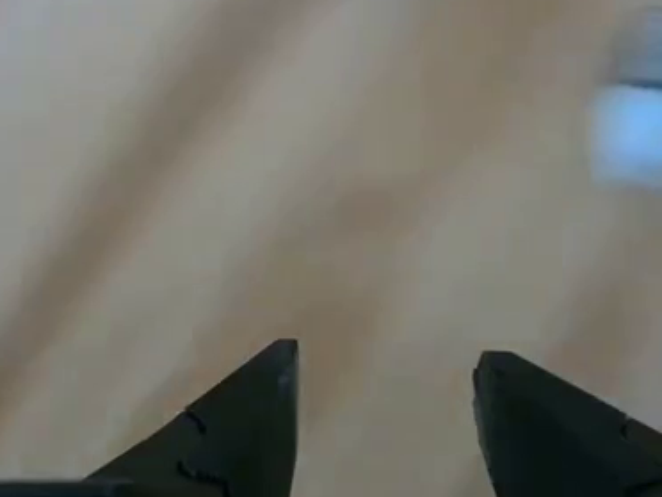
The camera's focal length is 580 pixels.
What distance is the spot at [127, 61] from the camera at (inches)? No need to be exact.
6
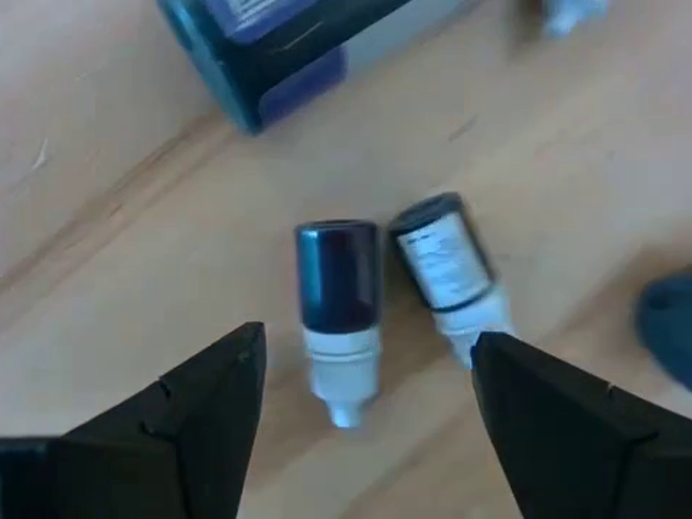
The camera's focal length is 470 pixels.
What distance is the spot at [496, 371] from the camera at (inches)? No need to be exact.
4
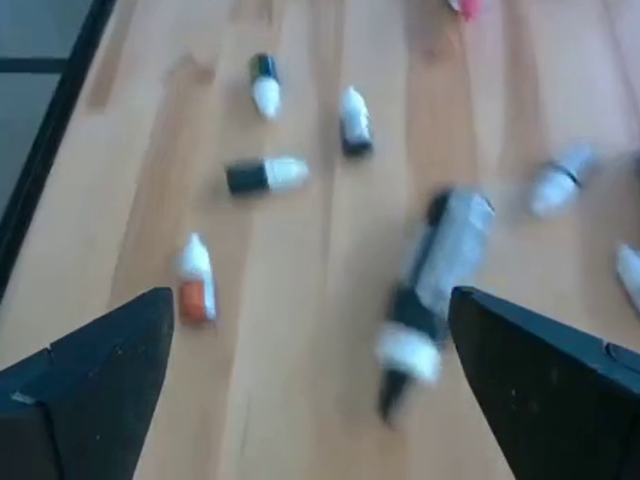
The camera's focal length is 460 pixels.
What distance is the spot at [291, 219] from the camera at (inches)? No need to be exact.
11
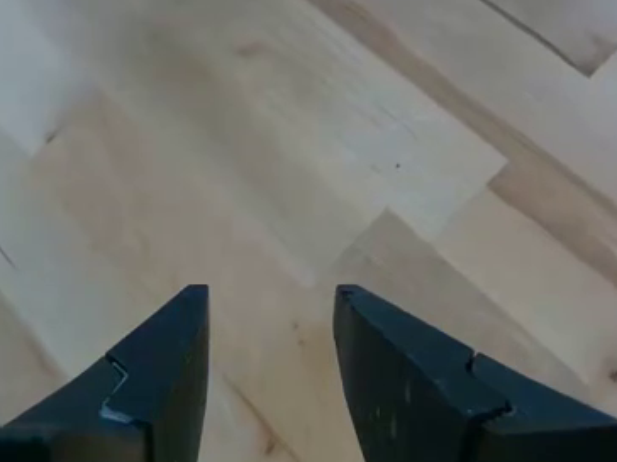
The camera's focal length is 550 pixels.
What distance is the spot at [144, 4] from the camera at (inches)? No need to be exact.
9
